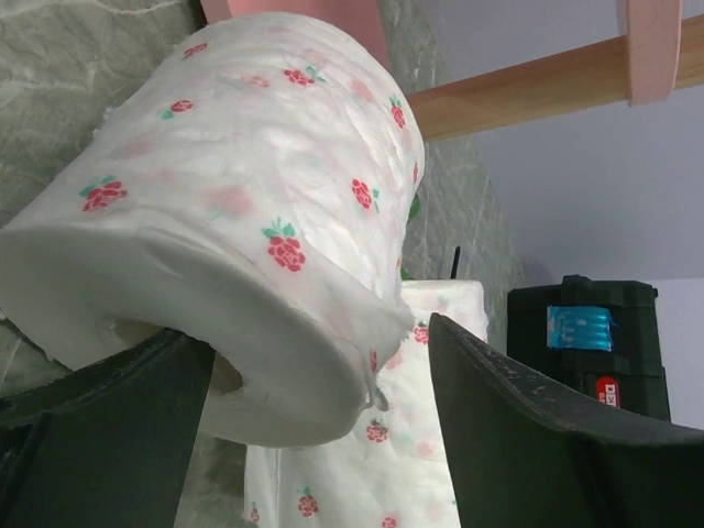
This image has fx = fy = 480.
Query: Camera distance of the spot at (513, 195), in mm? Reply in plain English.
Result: Along the camera's viewing axis, the spot at (513, 195) is 775 mm out.
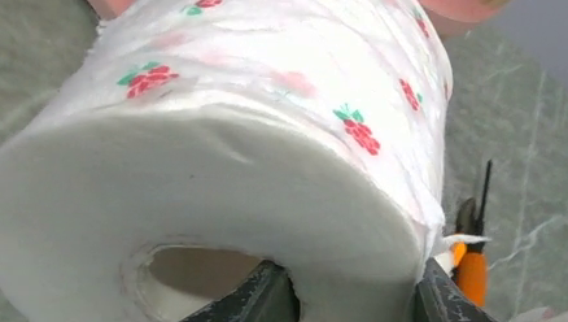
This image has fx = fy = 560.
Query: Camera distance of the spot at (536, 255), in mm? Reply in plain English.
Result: Along the camera's viewing axis, the spot at (536, 255) is 591 mm out.
